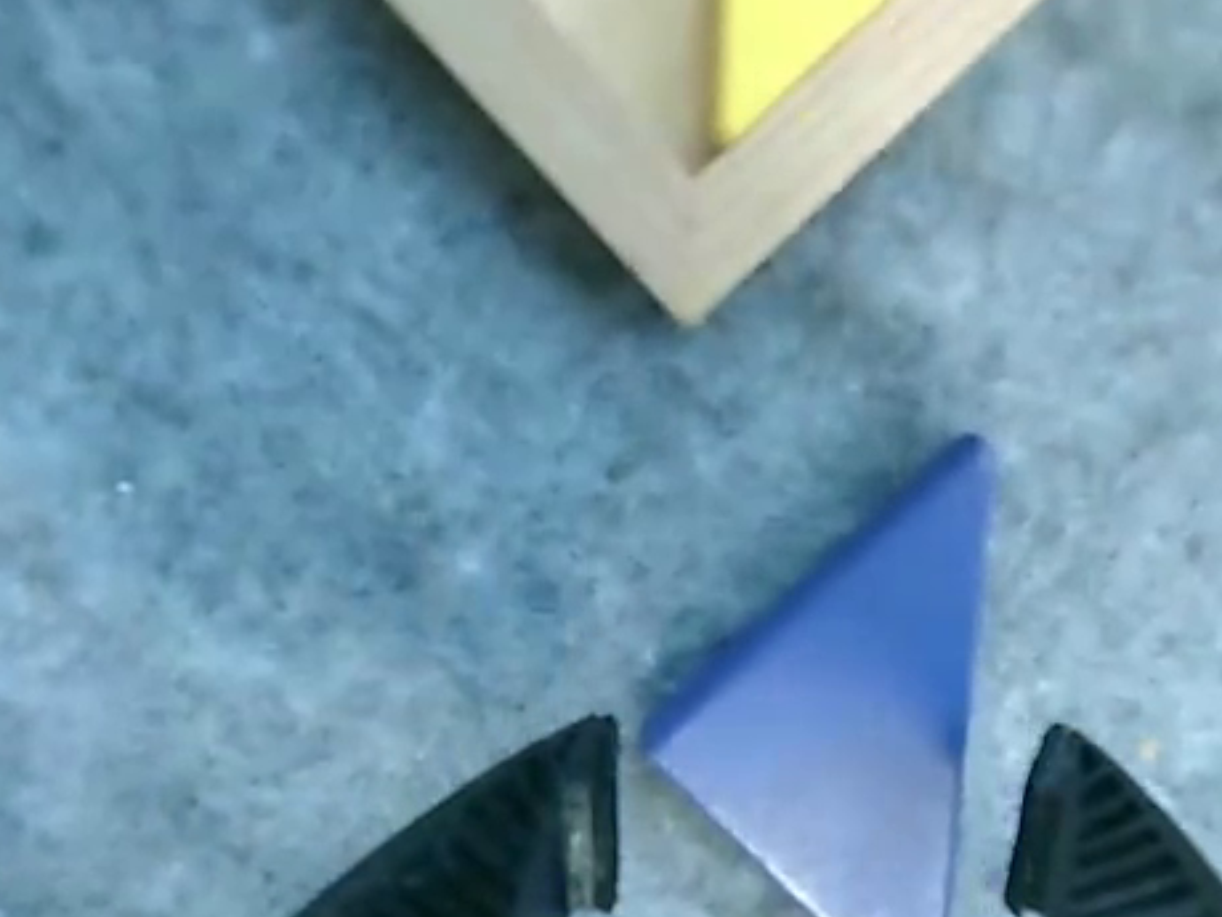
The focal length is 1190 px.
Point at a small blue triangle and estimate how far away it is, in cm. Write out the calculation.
Position in the image: (816, 737)
Edge pixels: (668, 702), (964, 732)
Span in pixels = sqrt((964 - 668)^2 + (732 - 702)^2) = 298 px
True span ≈ 3.2 cm
Distance from the camera = focal length * true span / span in pixels = 1190 * 3.2 / 298 = 12.8 cm
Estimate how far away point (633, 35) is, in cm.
11.3
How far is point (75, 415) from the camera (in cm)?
11.8
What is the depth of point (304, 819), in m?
0.130
